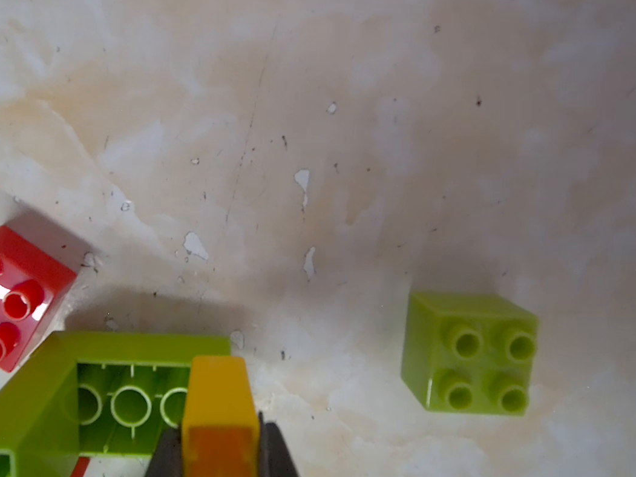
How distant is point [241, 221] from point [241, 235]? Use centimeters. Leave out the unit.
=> 0.5
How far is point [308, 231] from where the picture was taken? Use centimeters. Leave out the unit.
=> 14.8
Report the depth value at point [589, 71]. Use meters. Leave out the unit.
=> 0.160
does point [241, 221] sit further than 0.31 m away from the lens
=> Nope.
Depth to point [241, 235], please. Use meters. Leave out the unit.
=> 0.143
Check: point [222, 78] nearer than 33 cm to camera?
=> Yep.
